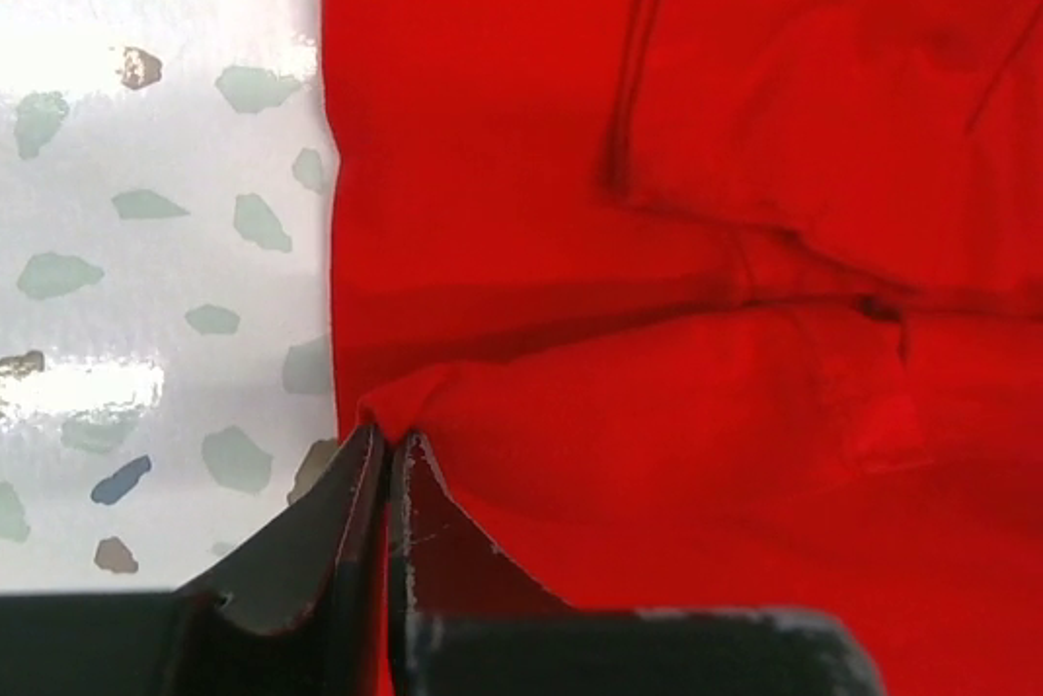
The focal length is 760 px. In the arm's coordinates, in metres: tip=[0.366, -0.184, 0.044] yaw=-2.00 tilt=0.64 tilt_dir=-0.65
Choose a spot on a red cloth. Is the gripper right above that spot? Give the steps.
Red cloth: at (500, 22)
Going straight down, the gripper lands at: (380, 418)
Error right in the image: about 0.027 m
Error up in the image: about 0.084 m
Image right, in the arm's axes = (cos(yaw), sin(yaw)) = (cos(-2.00), sin(-2.00)) = (-0.416, -0.909)
Image up, in the arm's axes = (-sin(yaw), cos(yaw)) = (0.909, -0.416)
Move = error right * image right + error up * image up = 0.027 * (-0.416, -0.909) + 0.084 * (0.909, -0.416) = (0.065, -0.059) m
Target = tip + move = (0.366, -0.184) + (0.065, -0.059) = (0.431, -0.243) m
Distance to move = sqrt(0.065^2 + (-0.059)^2) = 0.088 m
Lined up (within 0.02 m)? 0.088 >= 0.02, so no
